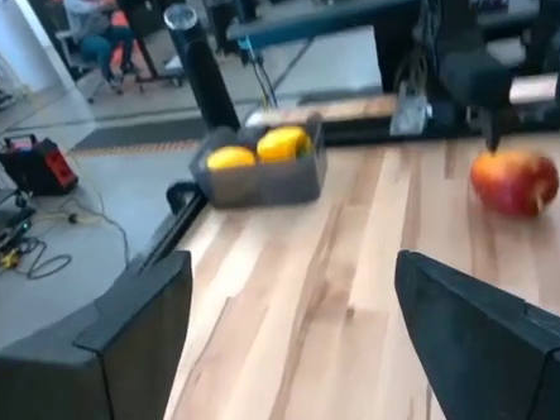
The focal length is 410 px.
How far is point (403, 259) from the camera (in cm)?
10.5
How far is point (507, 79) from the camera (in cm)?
33.6
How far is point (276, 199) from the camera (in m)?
0.611
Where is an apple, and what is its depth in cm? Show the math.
Pixel: (515, 184)
Edges: (514, 149), (514, 216)
Apparent span = 216 - 149 = 67 px
Physical span ≈ 7.3 cm
Depth = focal length * physical span / apparent span = 410 * 7.3 / 67 = 44.7 cm
